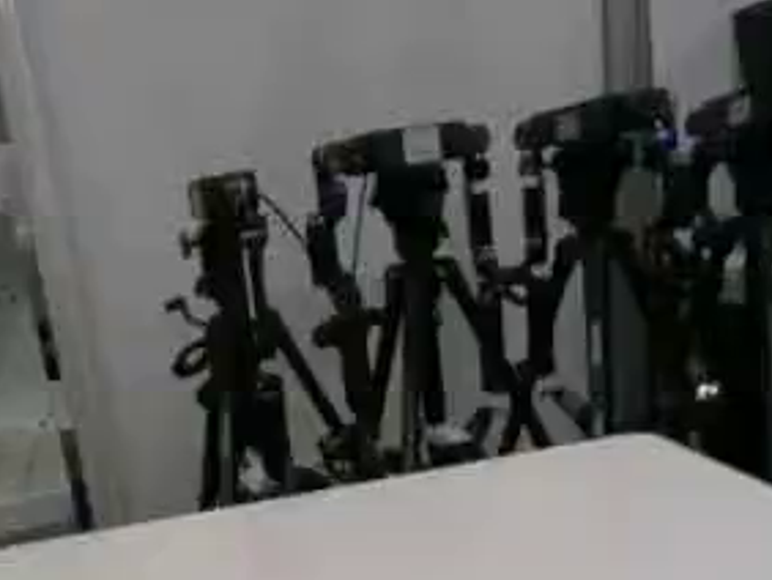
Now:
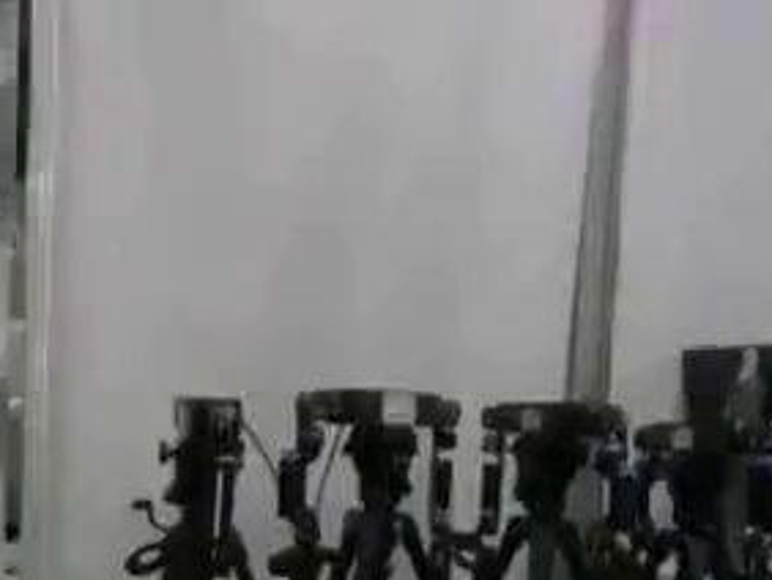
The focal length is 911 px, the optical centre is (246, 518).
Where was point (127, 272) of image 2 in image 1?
[108, 59]
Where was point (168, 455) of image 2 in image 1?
[190, 247]
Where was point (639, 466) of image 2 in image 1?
[693, 153]
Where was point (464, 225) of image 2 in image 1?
out of view
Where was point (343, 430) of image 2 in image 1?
[367, 181]
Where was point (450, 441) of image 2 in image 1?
[483, 171]
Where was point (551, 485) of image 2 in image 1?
[598, 195]
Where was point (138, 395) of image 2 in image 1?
[144, 186]
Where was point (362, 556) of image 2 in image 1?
[408, 312]
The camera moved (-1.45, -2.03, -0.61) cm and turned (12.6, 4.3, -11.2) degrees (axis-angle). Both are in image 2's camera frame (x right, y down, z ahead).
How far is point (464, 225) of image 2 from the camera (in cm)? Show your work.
Same point in image 1: out of view, so can't triangulate
Depth: about 177.3 cm
